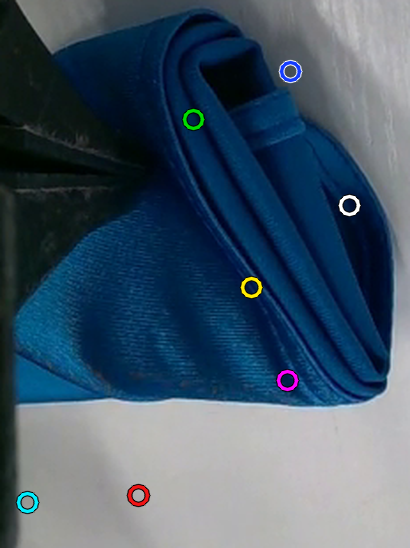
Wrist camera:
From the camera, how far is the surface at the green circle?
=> I'd estimate 12.7 centimetres.
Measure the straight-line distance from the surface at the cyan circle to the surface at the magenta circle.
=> The distance is about 21.9 centimetres.
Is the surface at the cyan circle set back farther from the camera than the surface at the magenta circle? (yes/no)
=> yes
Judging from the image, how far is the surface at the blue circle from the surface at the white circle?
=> The distance is about 3.0 centimetres.
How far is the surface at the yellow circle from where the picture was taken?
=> I'd say 13.8 centimetres.
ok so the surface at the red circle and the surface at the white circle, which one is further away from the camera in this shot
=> The surface at the red circle is the farther one.
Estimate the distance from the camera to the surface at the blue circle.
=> Depth: 13.2 centimetres.
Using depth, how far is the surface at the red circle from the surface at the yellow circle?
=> roughly 16.1 centimetres
